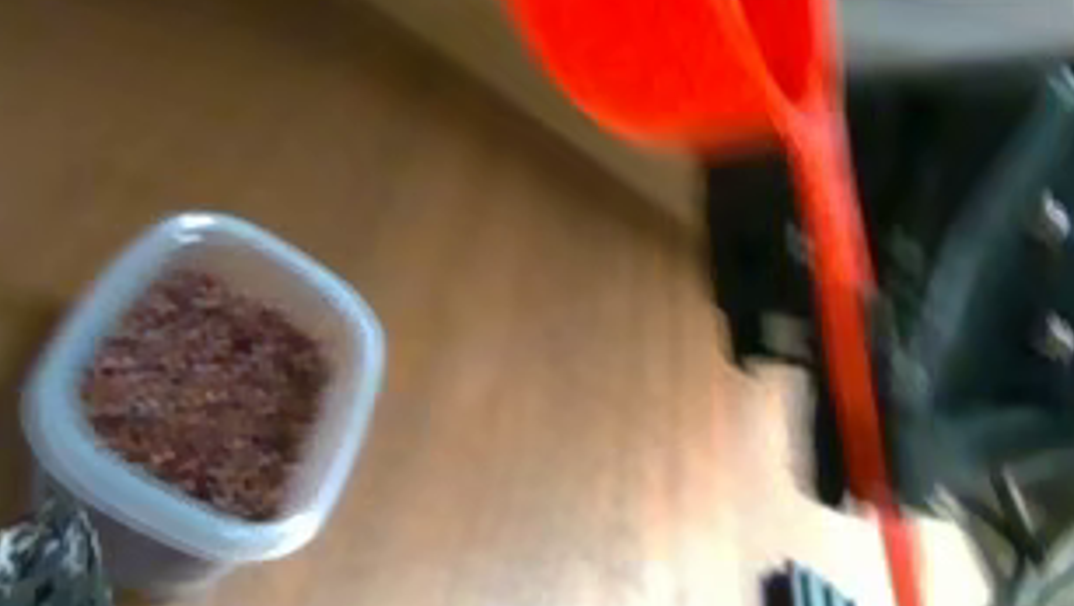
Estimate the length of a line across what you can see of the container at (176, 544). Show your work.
Physical span ≈ 12.2 cm
Opposite edges: (63, 322), (334, 503)
Apparent span = sqrt((334 - 63)^2 + (503 - 322)^2) = 326 px
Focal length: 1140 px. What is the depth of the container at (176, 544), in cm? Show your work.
Depth = focal length * physical span / apparent span = 1140 * 12.2 / 326 = 42.7 cm
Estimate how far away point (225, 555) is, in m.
0.402
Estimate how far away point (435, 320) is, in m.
0.681
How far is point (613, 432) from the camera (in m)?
0.722
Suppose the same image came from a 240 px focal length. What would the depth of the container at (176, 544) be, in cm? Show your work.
Depth = focal length * physical span / apparent span = 240 * 12.2 / 326 = 9.0 cm
